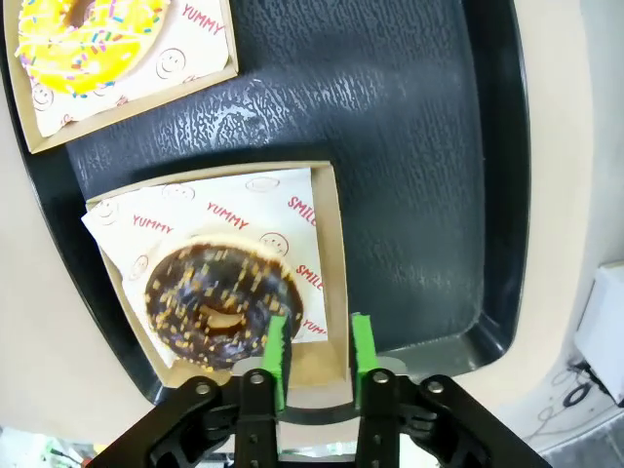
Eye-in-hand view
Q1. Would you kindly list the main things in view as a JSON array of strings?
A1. ["yellow donut with sprinkles", "chocolate donut with chopped topping", "cardboard boxes", "printed paper liners", "black tray", "gripper with green fingertips"]

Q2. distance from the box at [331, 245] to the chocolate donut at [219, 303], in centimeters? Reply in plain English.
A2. Straight line: 6.8 cm.

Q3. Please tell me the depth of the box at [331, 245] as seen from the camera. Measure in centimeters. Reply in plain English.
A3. 18.4 cm or so.

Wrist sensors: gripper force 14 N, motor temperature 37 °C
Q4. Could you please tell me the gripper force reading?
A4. The gripper force reading is 14 N.

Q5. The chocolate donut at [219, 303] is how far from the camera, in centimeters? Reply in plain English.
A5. Roughly 18.5 cm from the viewpoint.

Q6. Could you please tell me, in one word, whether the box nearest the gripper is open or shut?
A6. Open

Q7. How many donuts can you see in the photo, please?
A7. There are two donuts in the photo.

